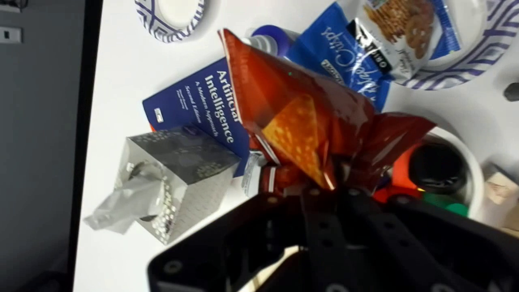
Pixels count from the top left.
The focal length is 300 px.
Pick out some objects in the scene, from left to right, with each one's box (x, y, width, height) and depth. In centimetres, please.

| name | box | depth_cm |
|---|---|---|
| tissue box | [115, 126, 125, 118] | 39.4 |
| patterned paper plate | [135, 0, 70, 43] | 52.3 |
| blue book | [143, 58, 106, 119] | 48.2 |
| purple bottle | [250, 25, 49, 32] | 30.6 |
| patterned paper plate | [401, 0, 118, 90] | 31.9 |
| black round object | [409, 143, 58, 52] | 32.2 |
| white bowl | [427, 127, 58, 92] | 32.6 |

